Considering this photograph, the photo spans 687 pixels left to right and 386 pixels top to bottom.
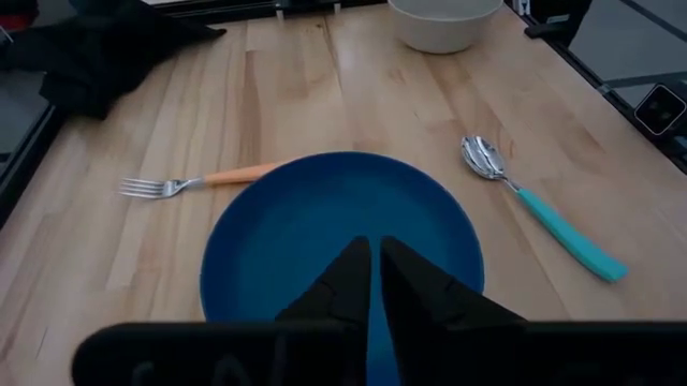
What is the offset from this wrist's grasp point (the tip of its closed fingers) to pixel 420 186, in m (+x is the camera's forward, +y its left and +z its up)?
(0.187, -0.053, 0.028)

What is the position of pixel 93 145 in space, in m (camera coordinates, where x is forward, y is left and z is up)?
(0.435, 0.319, 0.065)

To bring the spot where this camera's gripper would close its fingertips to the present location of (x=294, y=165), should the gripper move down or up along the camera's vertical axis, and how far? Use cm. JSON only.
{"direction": "up", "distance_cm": 4.7}

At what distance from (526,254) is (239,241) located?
241 millimetres

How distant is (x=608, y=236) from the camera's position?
0.306 meters

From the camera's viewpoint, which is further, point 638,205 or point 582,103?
point 582,103

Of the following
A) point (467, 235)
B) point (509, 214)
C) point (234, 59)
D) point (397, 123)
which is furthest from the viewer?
point (234, 59)

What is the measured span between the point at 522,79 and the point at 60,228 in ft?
1.855

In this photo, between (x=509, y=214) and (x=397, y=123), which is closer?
(x=509, y=214)

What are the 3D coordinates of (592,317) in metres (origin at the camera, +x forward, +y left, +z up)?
(0.263, -0.188, -0.093)

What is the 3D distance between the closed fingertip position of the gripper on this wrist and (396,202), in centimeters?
20.6

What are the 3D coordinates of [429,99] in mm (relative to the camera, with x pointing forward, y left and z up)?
(457, -110, 128)

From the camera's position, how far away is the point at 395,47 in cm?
54.9

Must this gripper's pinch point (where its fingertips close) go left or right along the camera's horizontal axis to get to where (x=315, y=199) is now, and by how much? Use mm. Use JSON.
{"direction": "left", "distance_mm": 39}

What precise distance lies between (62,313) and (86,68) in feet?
1.251

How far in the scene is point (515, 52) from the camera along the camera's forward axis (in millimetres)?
521

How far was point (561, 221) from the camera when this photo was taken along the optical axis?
0.308 meters

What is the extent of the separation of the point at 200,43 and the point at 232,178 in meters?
0.364

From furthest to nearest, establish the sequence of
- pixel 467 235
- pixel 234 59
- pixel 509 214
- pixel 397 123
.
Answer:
1. pixel 234 59
2. pixel 397 123
3. pixel 509 214
4. pixel 467 235

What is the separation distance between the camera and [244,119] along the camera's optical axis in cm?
45.5

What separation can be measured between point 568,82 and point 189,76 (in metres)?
0.539

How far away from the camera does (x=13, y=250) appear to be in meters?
0.316

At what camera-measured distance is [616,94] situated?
1.418 feet

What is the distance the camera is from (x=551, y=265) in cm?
28.9

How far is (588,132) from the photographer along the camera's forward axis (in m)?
0.391

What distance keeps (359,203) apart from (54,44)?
502 mm

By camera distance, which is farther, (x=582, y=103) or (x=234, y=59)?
(x=234, y=59)
